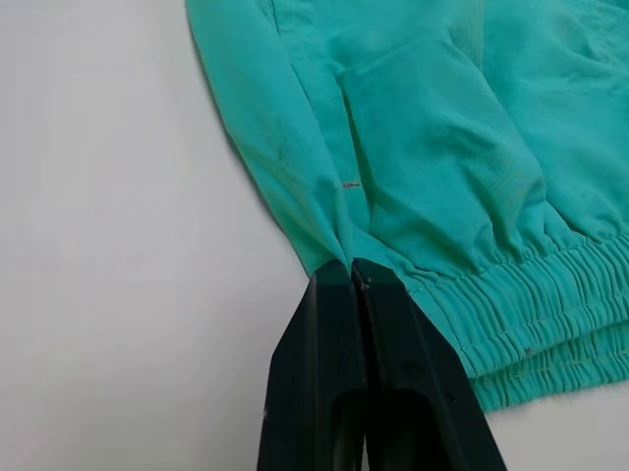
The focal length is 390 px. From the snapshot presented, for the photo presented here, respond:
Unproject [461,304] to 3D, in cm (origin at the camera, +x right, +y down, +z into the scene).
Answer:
(3.8, 1.8, 9.7)

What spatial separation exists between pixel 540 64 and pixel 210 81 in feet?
0.402

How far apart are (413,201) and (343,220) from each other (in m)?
0.022

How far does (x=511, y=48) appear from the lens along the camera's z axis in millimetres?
145

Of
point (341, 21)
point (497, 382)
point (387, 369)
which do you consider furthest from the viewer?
point (341, 21)

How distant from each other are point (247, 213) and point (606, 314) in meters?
0.105

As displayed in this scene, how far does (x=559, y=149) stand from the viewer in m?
0.128

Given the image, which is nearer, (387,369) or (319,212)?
(387,369)

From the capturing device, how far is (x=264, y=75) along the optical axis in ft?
0.378

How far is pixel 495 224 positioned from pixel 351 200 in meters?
0.041

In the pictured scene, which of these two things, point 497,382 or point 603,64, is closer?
point 497,382

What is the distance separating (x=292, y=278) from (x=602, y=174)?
0.106 metres

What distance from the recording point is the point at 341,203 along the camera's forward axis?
100 mm

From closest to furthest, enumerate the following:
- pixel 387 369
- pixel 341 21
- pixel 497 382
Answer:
pixel 387 369 < pixel 497 382 < pixel 341 21

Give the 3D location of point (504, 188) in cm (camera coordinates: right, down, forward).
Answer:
(5.4, -1.3, 10.9)

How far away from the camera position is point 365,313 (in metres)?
0.072

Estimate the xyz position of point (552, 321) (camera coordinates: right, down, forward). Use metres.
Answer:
(0.063, 0.023, 0.100)

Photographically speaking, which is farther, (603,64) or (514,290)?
(603,64)

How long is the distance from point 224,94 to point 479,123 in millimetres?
78

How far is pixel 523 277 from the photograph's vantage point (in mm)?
102

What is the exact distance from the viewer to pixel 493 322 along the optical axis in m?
0.096

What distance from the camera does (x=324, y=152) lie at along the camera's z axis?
10.5cm

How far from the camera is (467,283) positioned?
0.101m
